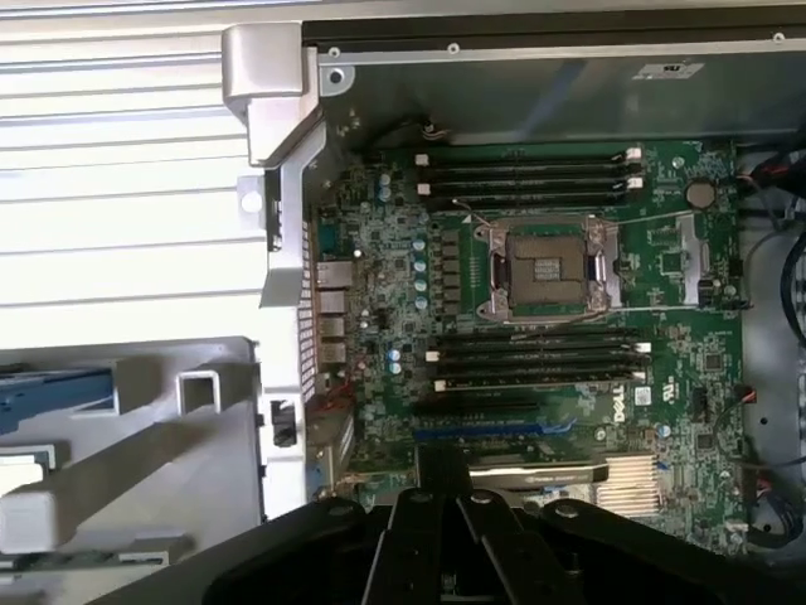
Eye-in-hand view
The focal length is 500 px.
In camera-relative terms, what left/right, up/down and forward/back movement carries the motherboard seen at [530, 305] to the position of the CPU socket seen at [552, 276]?
A: right by 2 cm, down by 2 cm, back by 0 cm
B: right by 2 cm, up by 2 cm, back by 0 cm
Answer: B: right by 2 cm, up by 2 cm, back by 0 cm
Based on the image, is the CPU socket less than 10 cm across?
A: Yes
B: No
Answer: A: Yes
